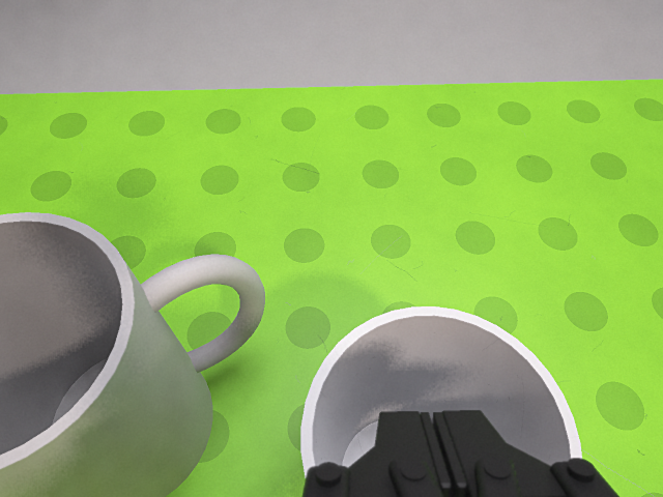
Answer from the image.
Query: Can you measure the mug at x=39, y=347 to the cup at x=431, y=380? Reply in plain English.
Result: I get 15.2 cm.
Query: So how much further back is the point at x=462, y=96 than the mug at x=39, y=347, then? Reply in plain English.
Result: Just about 14.1 cm.
Query: The point at x=550, y=0 is how far from the camera? Reply in plain English.
Result: Maybe 152.3 cm.
Query: Estimate the camera's range to the point at x=5, y=342. Reply in plain English.
Result: Its depth is about 17.8 cm.
Query: Tell me how far into the scene the cup at x=431, y=380 sits, measured from the camera. Reply in plain English.
Result: About 18.4 cm.
Query: Please tell me the depth of the point at x=541, y=378 as seen from the camera. Reply in plain English.
Result: The camera is 14.1 cm from the point at x=541, y=378.
Query: Is the point at x=657, y=373 at less than 50 cm from the camera? Write 1 for yes and 0 for no.
Result: 1
